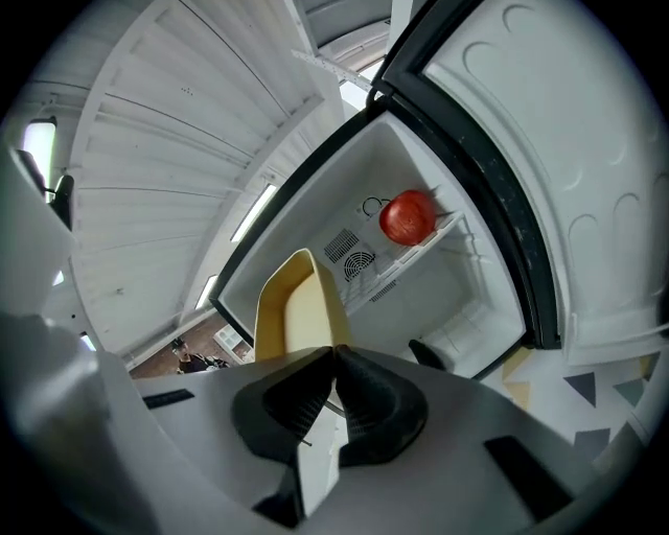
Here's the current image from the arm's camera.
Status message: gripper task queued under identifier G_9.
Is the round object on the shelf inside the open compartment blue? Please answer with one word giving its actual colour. Red
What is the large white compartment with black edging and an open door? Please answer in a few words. A small open refrigerator
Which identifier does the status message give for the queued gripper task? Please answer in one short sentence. The identifier given for the queued task is G_9.
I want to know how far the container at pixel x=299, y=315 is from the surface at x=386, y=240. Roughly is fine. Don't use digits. Two hundred seventy millimetres
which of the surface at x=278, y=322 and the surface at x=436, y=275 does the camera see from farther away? The surface at x=436, y=275
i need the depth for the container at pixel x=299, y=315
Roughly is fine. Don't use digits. One hundred eighty-two millimetres
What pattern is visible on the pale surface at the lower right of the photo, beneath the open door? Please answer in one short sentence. The surface has a pattern of geometric shapes in yellow and grey tones.
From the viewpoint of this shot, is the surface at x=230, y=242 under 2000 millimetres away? Nope
